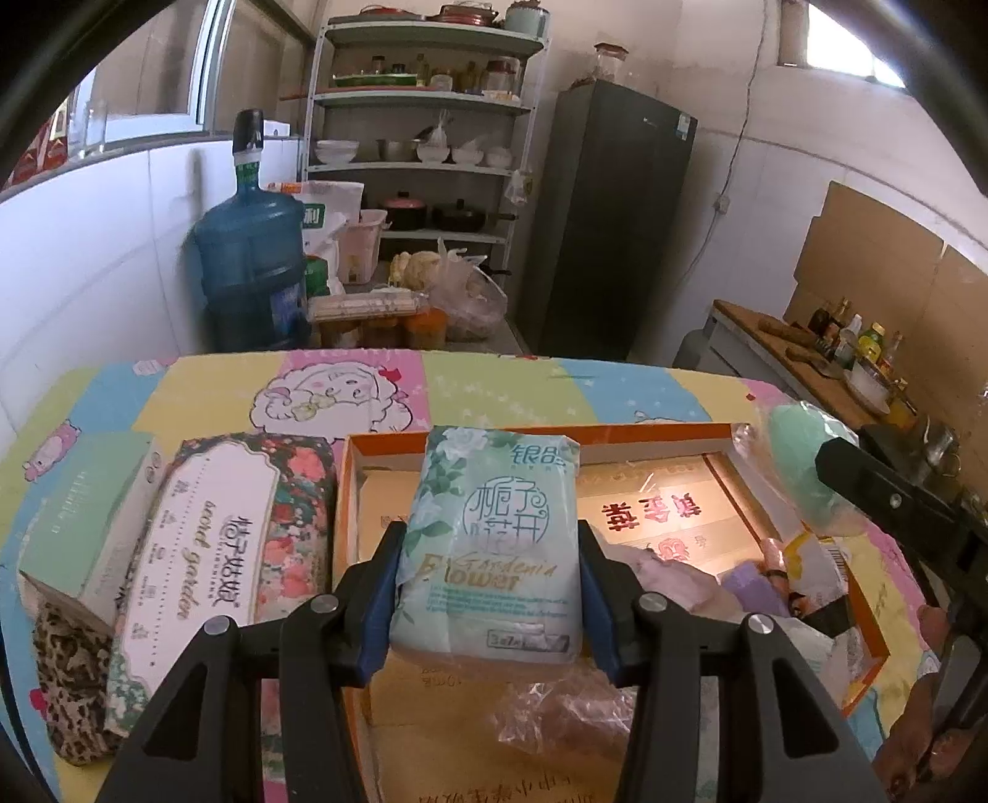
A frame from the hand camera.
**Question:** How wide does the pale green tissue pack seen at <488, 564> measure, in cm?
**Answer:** about 4.8 centimetres

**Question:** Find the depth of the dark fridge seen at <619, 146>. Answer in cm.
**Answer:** about 122.6 centimetres

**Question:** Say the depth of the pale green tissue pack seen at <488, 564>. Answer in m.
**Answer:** about 0.096 metres

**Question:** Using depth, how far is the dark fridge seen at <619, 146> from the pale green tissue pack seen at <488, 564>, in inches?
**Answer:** about 70.5 inches

